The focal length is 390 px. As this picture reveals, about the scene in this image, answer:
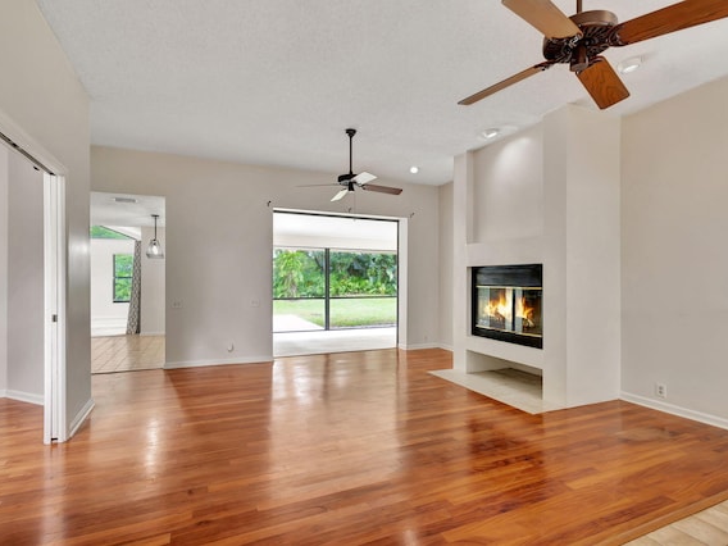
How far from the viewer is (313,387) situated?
179 inches

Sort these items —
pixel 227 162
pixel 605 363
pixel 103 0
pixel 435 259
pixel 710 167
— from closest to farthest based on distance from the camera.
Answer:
pixel 103 0 → pixel 710 167 → pixel 605 363 → pixel 227 162 → pixel 435 259

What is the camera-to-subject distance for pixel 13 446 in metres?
2.90

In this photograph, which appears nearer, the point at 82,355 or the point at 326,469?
the point at 326,469

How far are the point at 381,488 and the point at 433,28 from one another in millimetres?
2969

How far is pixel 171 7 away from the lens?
2.42m

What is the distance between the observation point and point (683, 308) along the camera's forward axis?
3.56 m

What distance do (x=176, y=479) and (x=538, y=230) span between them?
4.04 metres

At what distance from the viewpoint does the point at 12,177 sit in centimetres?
404

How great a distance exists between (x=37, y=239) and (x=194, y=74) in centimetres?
246

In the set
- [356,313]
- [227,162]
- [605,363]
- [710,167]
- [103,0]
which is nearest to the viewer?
[103,0]

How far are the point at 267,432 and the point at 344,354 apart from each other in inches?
130

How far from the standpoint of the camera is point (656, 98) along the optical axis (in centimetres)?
366

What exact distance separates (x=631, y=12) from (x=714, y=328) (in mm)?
2631

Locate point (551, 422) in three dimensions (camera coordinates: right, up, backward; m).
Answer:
(1.65, -1.32, -3.46)

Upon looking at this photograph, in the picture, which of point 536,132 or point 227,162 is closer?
point 536,132

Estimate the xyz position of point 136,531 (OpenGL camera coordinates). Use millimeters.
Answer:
(-1132, -1284, -1936)

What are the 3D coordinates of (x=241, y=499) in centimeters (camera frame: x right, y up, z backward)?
(-70, -129, -223)

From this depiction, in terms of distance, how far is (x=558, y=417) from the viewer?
11.8ft

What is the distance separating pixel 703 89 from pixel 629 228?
131 cm

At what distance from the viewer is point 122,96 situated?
3643 mm

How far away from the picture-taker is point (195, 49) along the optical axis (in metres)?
2.86

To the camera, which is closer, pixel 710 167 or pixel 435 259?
pixel 710 167
